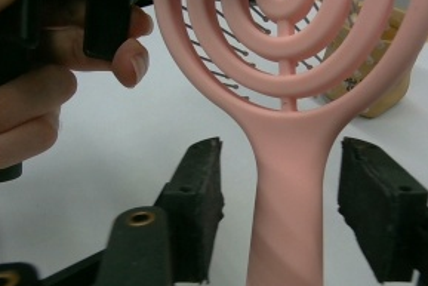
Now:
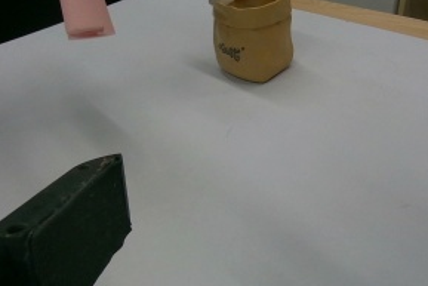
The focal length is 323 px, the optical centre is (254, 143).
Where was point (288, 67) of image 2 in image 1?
[397, 103]
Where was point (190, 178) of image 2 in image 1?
hidden
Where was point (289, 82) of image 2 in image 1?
[400, 121]
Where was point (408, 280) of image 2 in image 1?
out of view
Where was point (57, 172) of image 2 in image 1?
[153, 190]
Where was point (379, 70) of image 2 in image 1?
out of view
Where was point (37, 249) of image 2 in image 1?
on the gripper
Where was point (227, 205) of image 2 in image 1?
[350, 269]
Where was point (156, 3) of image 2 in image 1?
hidden
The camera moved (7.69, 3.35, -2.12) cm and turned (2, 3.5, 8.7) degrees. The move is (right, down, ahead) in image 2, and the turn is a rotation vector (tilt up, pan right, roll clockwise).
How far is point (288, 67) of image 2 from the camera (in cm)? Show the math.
Same point in image 1: (397, 103)
Lens distortion: small
Without the rotation = (397, 103) rotated by (-2, -3.5, -8.7) degrees = (367, 96)
Parallax in x = 367 - 288 = 79 px
Pixels from centre = 367 - 254 = 113 px
Depth = (focal length · move right - pixels from centre · move ahead) / parallax = (323 · 7.69 - 113 · (-2.12)) / 79 = (2483.87 - (-239.56)) / 79 = 2723.43 / 79 = 34.5 cm
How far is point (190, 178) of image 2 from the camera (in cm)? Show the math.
Same point in image 1: hidden, so can't triangulate
Estimated depth ≈ 24.2 cm
